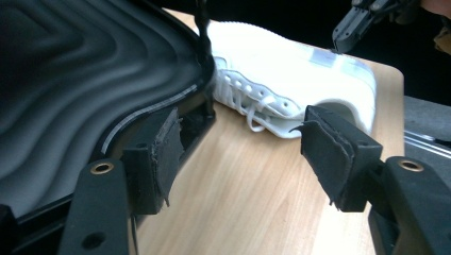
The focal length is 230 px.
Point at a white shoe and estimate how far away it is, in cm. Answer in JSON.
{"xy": [281, 75], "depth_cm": 26.3}
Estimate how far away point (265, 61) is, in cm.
27.1
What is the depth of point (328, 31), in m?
0.802
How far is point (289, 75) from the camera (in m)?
0.262
